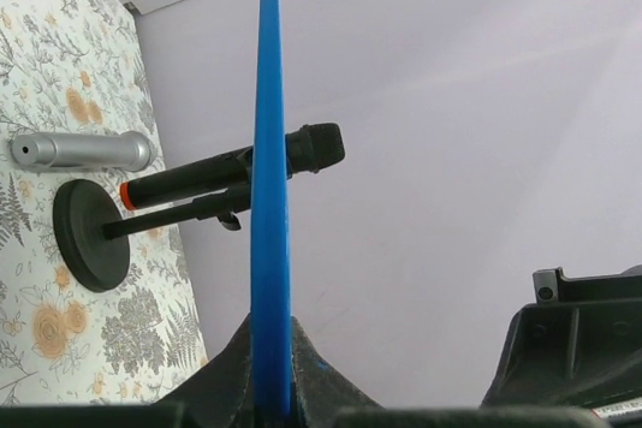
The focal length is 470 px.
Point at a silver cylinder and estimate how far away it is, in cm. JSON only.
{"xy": [129, 150], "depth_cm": 53.7}
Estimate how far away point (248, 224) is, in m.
0.783
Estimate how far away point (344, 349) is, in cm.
77.3
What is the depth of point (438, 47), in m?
0.742
